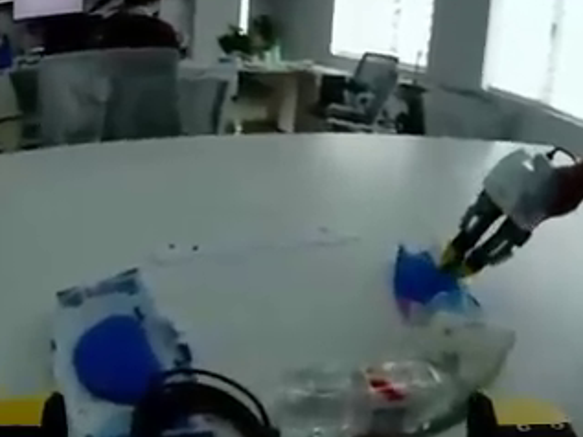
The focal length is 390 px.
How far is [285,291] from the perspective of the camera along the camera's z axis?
0.445m

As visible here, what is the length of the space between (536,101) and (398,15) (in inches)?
67.92

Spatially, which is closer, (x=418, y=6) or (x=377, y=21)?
(x=418, y=6)

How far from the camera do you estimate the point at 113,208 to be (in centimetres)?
60.0

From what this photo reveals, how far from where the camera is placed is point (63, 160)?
789 mm

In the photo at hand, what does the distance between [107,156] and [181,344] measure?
60.4 centimetres

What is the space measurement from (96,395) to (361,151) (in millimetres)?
738

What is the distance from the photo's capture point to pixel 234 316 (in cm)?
40.4

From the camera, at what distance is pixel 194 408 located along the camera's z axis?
11.48 inches

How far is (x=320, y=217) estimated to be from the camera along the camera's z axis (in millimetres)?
599

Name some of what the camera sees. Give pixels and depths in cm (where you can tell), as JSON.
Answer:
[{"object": "cable coil", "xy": [203, 434]}, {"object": "power strip", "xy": [258, 245], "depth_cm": 52.6}, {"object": "tissue pack", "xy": [423, 280], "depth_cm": 46.5}]

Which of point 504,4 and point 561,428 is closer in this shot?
point 561,428

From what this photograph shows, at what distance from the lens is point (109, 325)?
0.366 meters

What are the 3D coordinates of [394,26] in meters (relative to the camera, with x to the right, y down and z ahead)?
(0.964, -1.788, 3.237)

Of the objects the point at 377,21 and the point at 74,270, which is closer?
the point at 74,270

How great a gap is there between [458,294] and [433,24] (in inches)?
115.89

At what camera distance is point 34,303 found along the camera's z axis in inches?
15.31

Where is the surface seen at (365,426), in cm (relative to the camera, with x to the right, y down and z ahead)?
(6.0, 17.0, 28.1)
